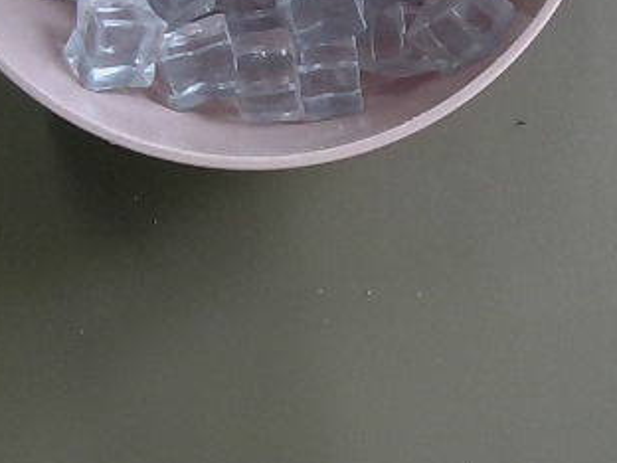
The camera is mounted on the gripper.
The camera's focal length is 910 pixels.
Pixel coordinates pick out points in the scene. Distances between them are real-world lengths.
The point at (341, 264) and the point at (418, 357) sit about 5 cm from each other.
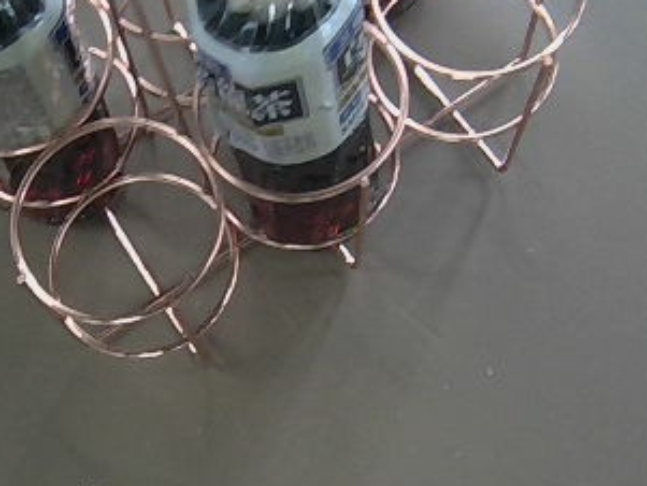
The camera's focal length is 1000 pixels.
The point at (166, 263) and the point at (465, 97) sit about 17 cm from each other.
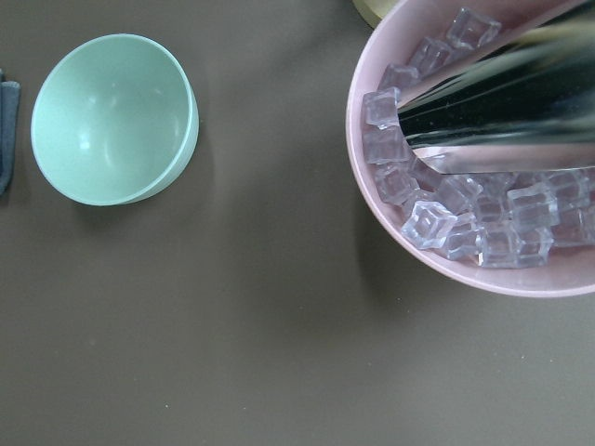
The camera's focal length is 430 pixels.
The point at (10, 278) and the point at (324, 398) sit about 30 cm from each other.
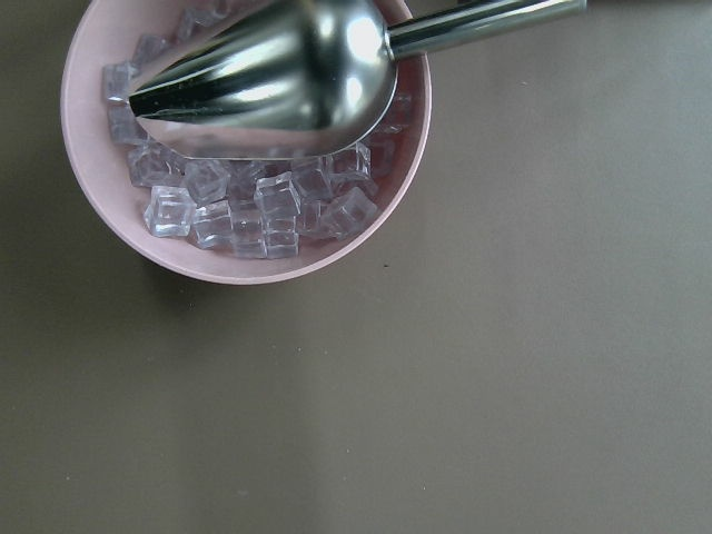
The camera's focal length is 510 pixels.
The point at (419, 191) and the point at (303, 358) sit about 15 cm from each other.
